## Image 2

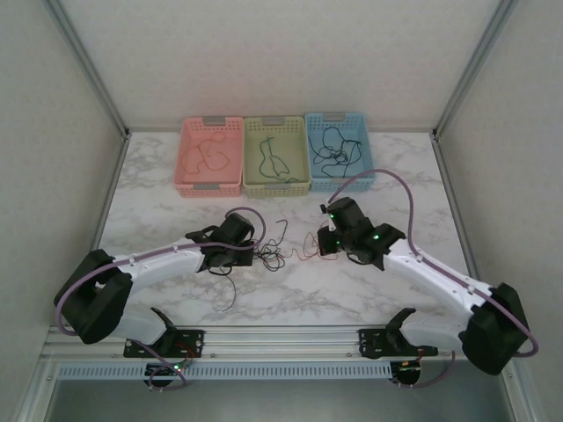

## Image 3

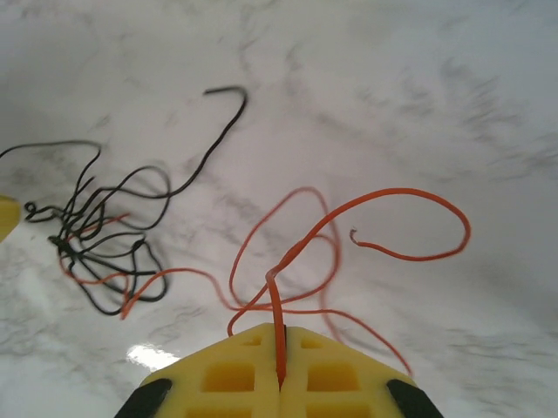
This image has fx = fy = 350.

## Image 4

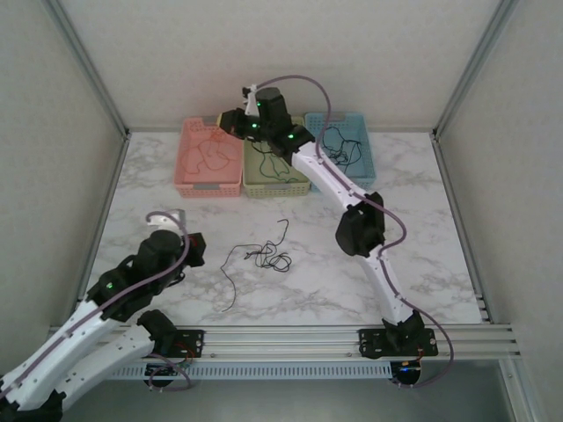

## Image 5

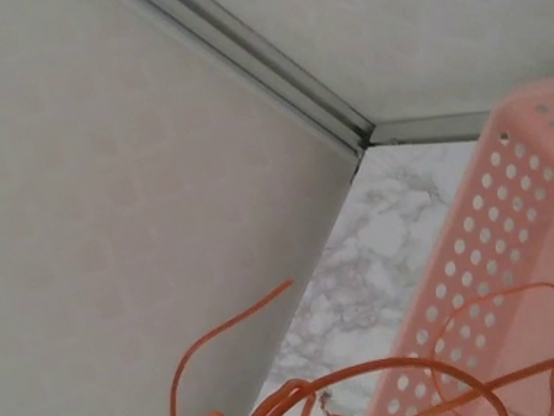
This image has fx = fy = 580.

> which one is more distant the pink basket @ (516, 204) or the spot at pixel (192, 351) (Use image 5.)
The spot at pixel (192, 351).
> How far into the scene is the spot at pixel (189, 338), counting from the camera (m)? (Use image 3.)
0.221 m.
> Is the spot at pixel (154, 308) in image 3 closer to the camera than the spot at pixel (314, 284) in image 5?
Yes.
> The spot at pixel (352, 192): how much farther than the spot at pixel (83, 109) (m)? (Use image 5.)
0.079 m.
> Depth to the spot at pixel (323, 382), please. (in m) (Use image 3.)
0.073 m.
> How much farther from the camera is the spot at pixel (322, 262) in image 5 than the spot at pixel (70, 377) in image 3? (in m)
0.335 m.
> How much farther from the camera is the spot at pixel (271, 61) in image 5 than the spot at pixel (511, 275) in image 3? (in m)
0.393 m.
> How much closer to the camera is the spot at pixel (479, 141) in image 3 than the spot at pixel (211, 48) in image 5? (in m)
0.361 m.
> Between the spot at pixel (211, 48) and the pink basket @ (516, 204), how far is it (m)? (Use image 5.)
0.319 m.
